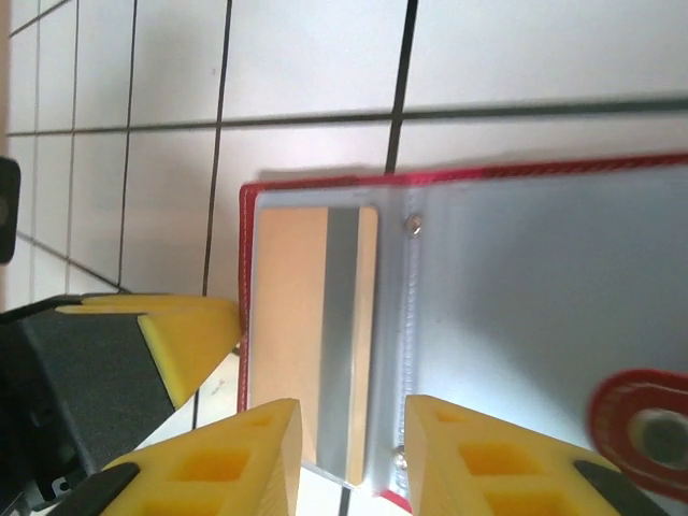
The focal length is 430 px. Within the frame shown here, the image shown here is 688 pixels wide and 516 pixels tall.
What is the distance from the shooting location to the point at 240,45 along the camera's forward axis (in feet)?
0.607

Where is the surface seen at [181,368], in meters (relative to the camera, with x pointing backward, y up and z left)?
(-0.148, -0.037, 0.057)

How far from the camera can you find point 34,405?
137mm

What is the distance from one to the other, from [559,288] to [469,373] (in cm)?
3.4

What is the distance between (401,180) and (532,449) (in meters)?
0.086

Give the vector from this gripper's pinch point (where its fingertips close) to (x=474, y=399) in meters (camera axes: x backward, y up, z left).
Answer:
(-0.025, -0.004, -0.034)

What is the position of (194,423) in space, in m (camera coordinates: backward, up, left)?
(-0.217, -0.082, 0.077)

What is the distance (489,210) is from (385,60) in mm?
61

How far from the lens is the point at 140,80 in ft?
0.815

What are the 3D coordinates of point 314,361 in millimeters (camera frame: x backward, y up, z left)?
(-144, -34, 10)

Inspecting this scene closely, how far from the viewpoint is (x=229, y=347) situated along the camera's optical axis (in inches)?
6.68

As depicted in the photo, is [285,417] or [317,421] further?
[317,421]

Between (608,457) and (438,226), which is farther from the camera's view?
(438,226)

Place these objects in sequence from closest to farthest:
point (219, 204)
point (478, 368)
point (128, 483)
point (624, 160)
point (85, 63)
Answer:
point (128, 483) < point (624, 160) < point (478, 368) < point (219, 204) < point (85, 63)

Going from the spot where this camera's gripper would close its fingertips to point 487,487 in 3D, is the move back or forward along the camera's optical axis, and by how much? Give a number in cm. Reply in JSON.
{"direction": "back", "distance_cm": 3.5}

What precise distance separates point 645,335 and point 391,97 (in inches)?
3.76

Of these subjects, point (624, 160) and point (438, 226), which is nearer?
point (624, 160)

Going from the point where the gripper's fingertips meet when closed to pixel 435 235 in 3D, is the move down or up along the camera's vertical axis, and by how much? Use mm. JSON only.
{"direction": "up", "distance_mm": 42}

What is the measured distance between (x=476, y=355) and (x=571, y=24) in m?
0.086

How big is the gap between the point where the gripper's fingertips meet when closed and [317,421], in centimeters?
5.5

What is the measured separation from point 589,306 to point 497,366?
0.092 ft

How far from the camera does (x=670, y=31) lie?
89 millimetres

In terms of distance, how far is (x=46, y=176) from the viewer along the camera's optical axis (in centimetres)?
36.8

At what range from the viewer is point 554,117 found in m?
0.104

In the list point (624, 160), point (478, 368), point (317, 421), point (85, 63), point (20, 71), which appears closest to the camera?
point (624, 160)

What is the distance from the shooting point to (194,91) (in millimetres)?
210

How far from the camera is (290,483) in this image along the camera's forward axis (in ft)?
0.266
